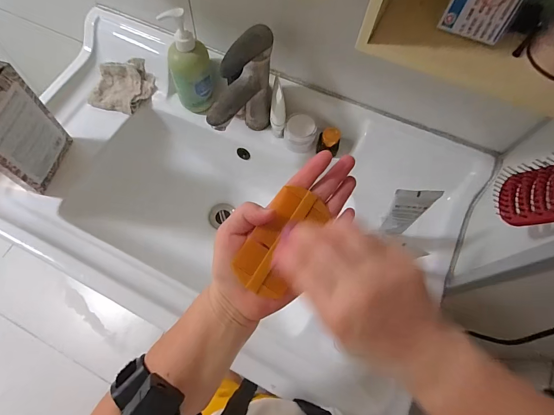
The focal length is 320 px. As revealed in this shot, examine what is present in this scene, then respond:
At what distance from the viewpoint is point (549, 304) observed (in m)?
0.46

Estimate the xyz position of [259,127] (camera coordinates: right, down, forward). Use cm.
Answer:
(-3.5, -15.2, 61.1)

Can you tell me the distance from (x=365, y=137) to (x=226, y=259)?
38.1 centimetres

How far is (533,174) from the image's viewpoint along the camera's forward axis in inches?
13.16

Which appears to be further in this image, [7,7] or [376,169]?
[7,7]

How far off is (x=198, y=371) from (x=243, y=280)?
91 millimetres

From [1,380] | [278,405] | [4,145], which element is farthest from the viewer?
[1,380]

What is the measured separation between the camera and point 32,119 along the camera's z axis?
48.0 cm

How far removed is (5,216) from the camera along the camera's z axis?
503 millimetres

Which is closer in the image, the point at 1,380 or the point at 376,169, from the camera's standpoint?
the point at 376,169

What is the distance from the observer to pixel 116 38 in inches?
24.52

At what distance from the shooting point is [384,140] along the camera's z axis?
22.06 inches

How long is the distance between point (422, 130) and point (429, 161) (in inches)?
2.05

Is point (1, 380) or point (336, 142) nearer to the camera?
point (336, 142)

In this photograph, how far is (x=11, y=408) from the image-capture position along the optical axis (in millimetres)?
1148

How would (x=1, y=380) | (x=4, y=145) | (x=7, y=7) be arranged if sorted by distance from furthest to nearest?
(x=1, y=380) > (x=7, y=7) > (x=4, y=145)

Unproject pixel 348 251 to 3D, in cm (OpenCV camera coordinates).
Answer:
(4.9, 3.1, 22.4)

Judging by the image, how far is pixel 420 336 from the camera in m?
0.22

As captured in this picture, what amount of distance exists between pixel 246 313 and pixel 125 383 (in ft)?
0.40

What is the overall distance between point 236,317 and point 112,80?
1.876 ft

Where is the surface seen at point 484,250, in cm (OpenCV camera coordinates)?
(28.5, 6.0, 45.9)

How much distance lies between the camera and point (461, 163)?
0.53 meters

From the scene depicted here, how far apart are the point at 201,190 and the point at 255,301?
1.464 ft
